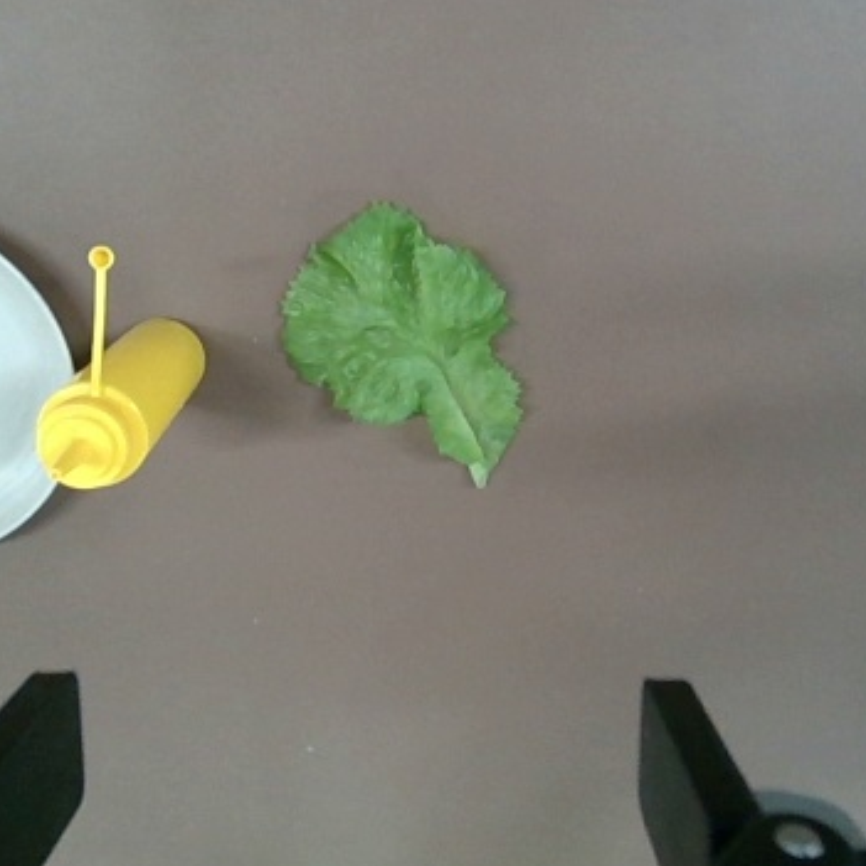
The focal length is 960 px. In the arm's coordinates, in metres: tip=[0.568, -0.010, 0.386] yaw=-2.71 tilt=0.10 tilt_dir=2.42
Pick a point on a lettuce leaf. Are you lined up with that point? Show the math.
Lettuce leaf: pixel (395, 314)
Going straight down, the gripper lands at: (377, 320)
Error right in the picture ≈ 0.010 m
Error up in the picture ≈ 0.003 m
Picture right, in the arm's axes = (cos(yaw), sin(yaw)) = (cos(-2.71), sin(-2.71)) = (-0.908, -0.418)
Picture up, in the arm's axes = (-sin(yaw), cos(yaw)) = (0.418, -0.908)
Move = error right × picture right + error up × picture up = 0.010 × (-0.908, -0.418) + 0.003 × (0.418, -0.908) = (-0.008, -0.007) m
Goal = tip + move = (0.568, -0.010) + (-0.008, -0.007) = (0.560, -0.017) m
Distance to move = √((-0.008)² + (-0.007)²) = 0.011 m
Lined up (within 0.02 m)? 0.011 < 0.02, so yes
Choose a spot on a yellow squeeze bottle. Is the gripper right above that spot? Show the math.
Yellow squeeze bottle: pixel (99, 425)
Going straight down, the gripper lands at: (377, 320)
Error right in the picture ≈ -0.115 m
Error up in the picture ≈ -0.018 m
Picture right, in the arm's axes = (cos(yaw), sin(yaw)) = (cos(-2.71), sin(-2.71)) = (-0.908, -0.418)
Picture up, in the arm's axes = (-sin(yaw), cos(yaw)) = (0.418, -0.908)
Move = error right × picture right + error up × picture up = -0.115 × (-0.908, -0.418) + (-0.018) × (0.418, -0.908) = (0.097, 0.064) m
Goal = tip + move = (0.568, -0.010) + (0.097, 0.064) = (0.665, 0.054) m
Distance to move = √(0.097² + 0.064²) = 0.116 m
Lined up (within 0.02 m)? 0.116 ≥ 0.02, so no
